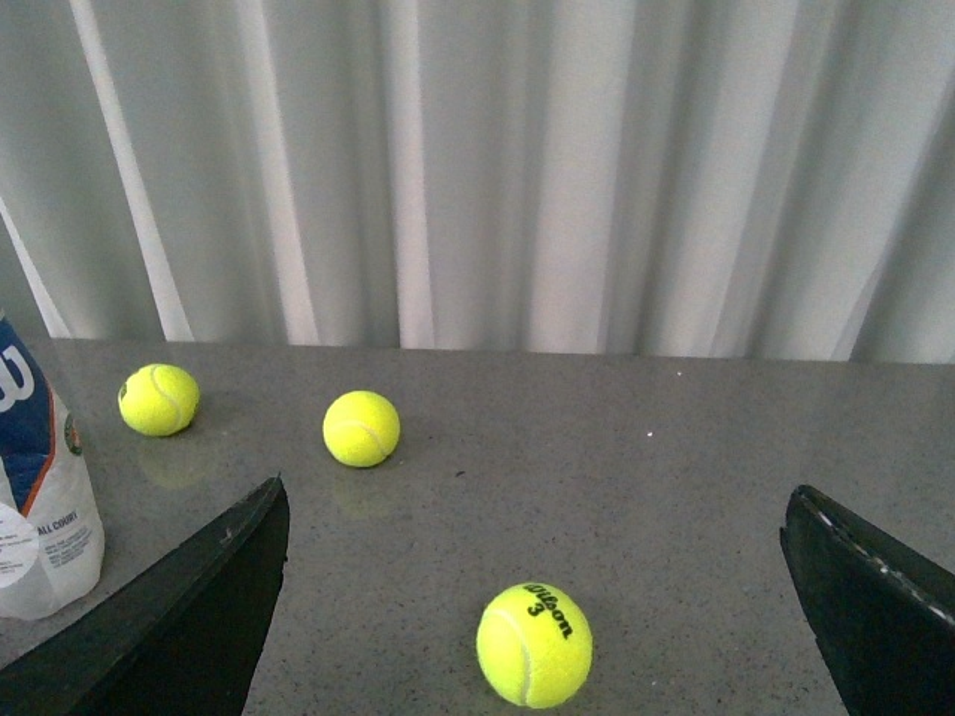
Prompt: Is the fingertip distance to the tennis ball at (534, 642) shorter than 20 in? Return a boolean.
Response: True

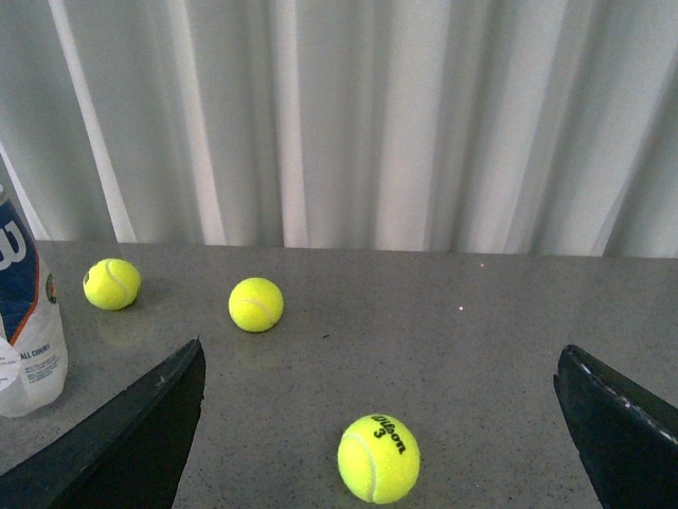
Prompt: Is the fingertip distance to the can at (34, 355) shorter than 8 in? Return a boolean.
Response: False

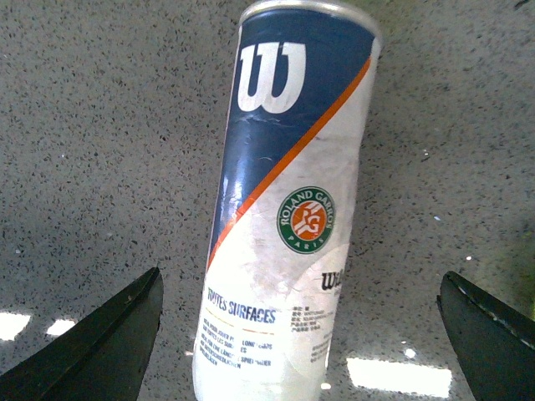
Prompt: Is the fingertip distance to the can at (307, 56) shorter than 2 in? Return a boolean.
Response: False

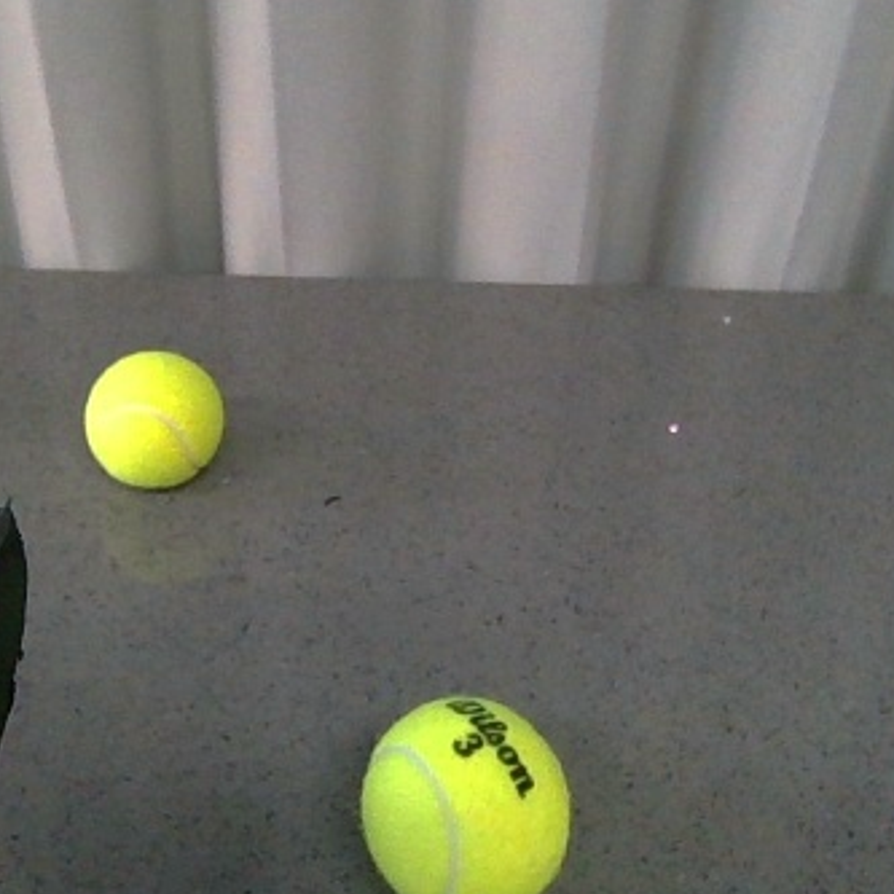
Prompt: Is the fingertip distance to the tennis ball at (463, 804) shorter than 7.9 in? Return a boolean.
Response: False

